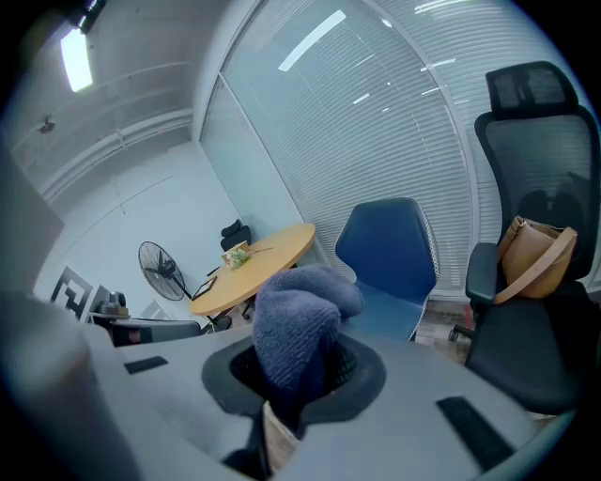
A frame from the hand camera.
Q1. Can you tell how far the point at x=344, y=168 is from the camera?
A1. around 71.3 cm

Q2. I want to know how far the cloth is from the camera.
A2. around 6.7 cm

